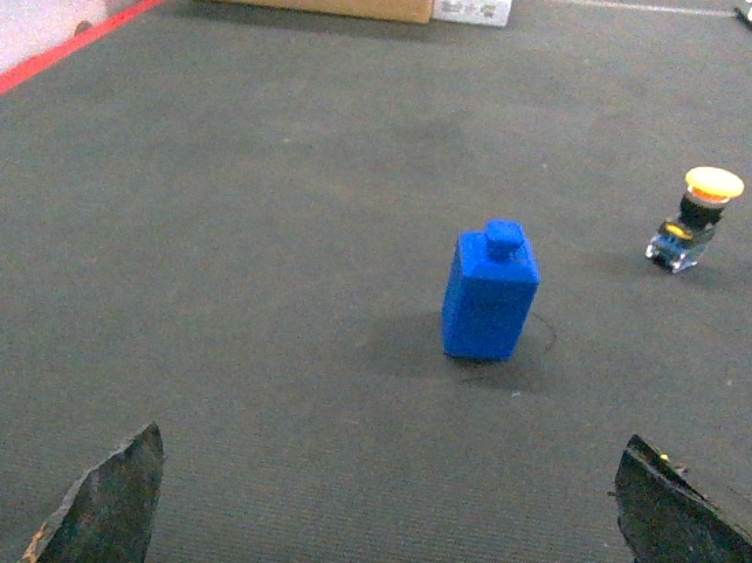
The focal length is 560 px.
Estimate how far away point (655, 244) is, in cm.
46.0
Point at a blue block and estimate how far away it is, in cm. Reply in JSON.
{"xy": [492, 277], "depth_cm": 32.6}
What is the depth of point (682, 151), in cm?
65.5
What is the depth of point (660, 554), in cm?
8.8
